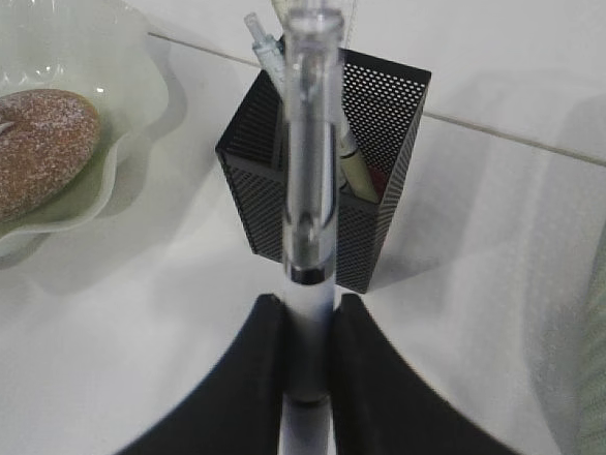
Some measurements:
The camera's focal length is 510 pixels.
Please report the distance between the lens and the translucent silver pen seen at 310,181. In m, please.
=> Estimated at 0.083 m.
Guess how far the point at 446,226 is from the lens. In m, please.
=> Its depth is about 0.301 m.
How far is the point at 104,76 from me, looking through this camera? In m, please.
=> The camera is 0.353 m from the point at 104,76.
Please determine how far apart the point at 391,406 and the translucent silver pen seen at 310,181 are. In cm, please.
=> The distance is about 3.6 cm.
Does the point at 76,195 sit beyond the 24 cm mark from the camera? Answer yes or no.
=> Yes.
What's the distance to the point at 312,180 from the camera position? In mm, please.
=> The depth is 83 mm.
